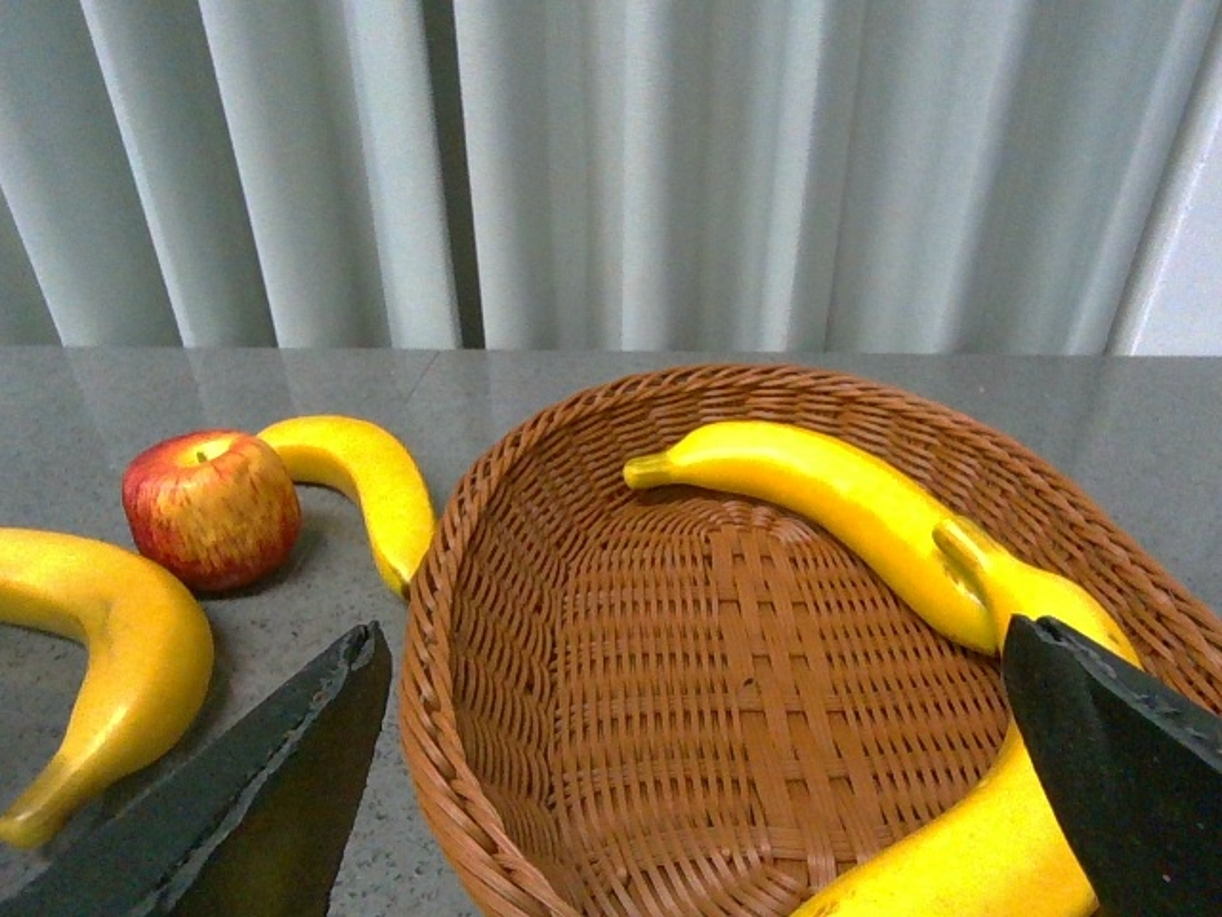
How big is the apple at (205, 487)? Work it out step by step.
Real size ~ 7.5 cm
Edge pixels: (188, 434), (238, 586)
Size in pixels = sqrt((238 - 188)**2 + (586 - 434)**2) = 160 px
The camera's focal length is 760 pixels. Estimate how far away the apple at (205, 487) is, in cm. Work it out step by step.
Distance from the camera = focal length * real size / size in pixels = 760 * 7.5 / 160 = 35.6 cm
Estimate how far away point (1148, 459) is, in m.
0.464
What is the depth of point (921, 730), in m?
0.271
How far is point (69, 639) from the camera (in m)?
0.321
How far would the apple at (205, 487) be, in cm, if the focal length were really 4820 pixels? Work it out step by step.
Distance from the camera = focal length * real size / size in pixels = 4820 * 7.5 / 160 = 225.9 cm
